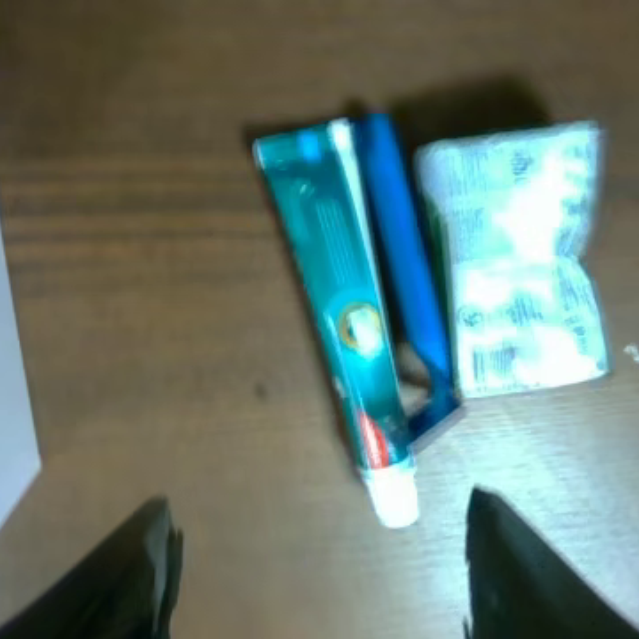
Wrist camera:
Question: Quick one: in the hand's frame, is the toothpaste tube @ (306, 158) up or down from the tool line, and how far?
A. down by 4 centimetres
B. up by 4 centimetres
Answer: B

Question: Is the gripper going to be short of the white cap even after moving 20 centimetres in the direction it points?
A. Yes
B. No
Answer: B

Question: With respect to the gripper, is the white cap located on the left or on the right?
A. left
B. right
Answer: B

